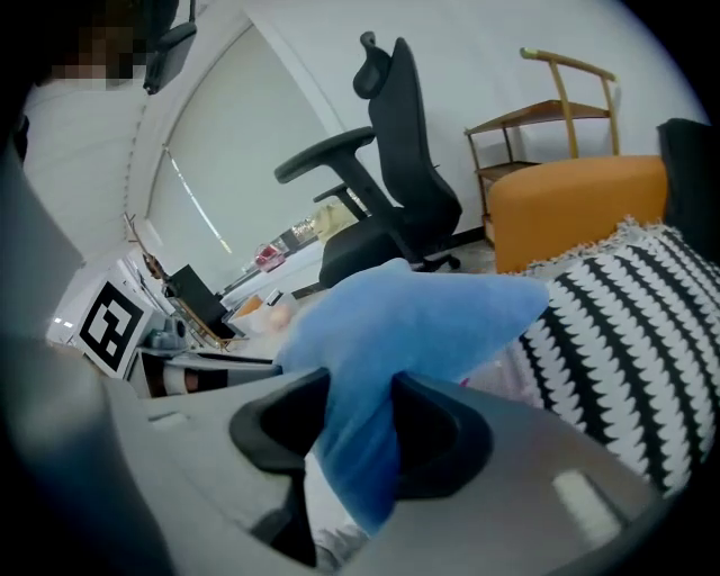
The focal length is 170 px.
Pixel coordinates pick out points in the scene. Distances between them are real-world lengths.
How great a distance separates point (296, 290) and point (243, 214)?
909 mm

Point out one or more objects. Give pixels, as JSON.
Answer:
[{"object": "orange cushion", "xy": [573, 204]}]

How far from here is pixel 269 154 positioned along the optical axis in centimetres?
102.2

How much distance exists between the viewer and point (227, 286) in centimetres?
204.6

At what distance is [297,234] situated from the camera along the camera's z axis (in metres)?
1.489

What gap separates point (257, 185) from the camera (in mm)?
1182

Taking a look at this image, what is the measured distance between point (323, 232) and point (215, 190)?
129.1 centimetres

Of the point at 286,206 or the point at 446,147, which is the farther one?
the point at 286,206

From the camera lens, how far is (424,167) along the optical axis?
40.6 centimetres

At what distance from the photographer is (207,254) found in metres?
1.780

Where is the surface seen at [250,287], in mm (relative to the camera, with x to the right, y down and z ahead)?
(-1146, 7, 1593)

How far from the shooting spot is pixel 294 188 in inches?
46.01

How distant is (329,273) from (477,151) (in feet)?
3.295

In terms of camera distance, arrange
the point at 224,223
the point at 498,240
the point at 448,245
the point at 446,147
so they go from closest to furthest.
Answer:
the point at 498,240 → the point at 446,147 → the point at 448,245 → the point at 224,223

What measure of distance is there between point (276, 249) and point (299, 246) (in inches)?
8.89

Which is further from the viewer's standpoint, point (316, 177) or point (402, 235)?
point (316, 177)

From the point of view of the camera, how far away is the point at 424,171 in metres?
0.415

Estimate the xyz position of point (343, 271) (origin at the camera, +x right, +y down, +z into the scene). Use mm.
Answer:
(-50, -44, 491)
